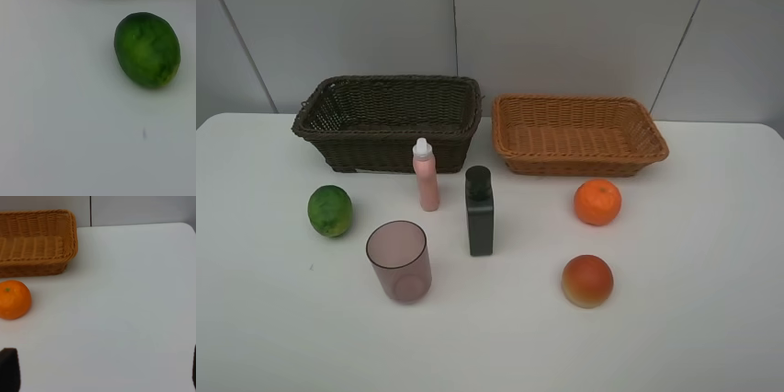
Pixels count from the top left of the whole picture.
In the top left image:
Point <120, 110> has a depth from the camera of 43.8 centimeters.
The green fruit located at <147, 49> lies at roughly 41.9 centimeters from the camera.
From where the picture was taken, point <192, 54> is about 47.8 centimeters away.
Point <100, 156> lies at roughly 40.8 centimeters from the camera.
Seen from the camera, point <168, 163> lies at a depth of 40.2 centimeters.
